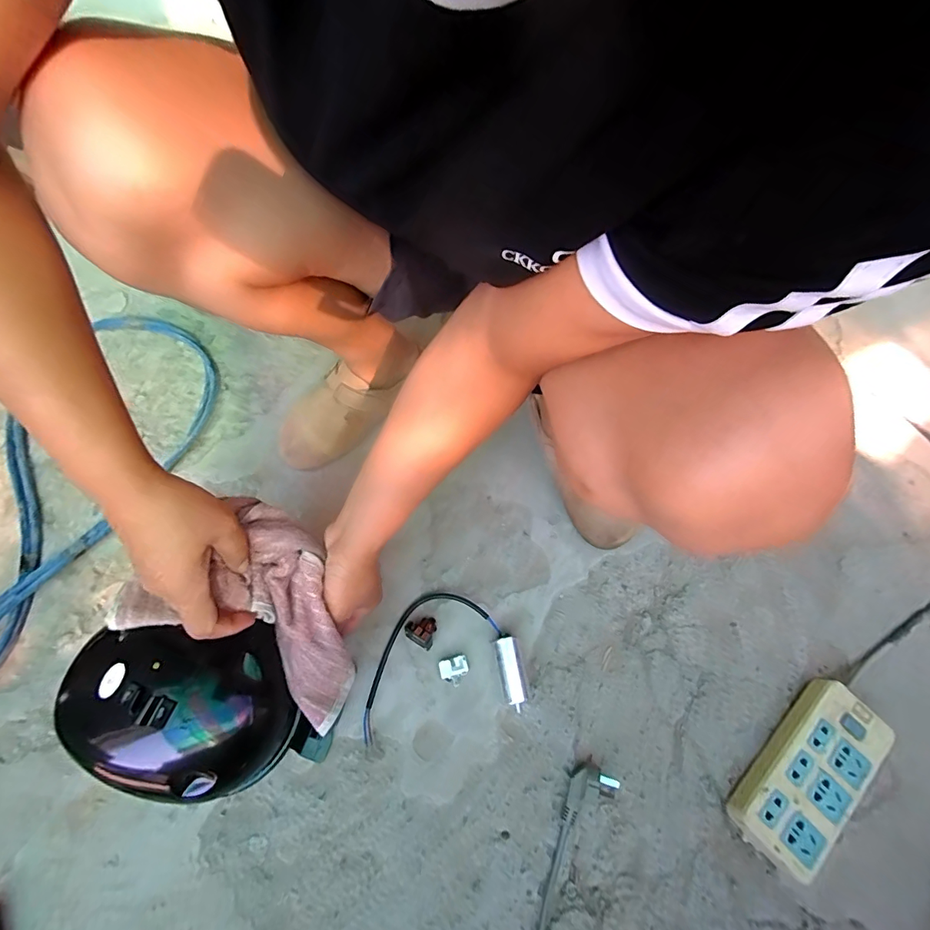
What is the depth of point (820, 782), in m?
0.45
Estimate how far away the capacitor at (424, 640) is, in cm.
51.1
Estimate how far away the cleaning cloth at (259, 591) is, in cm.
39.3
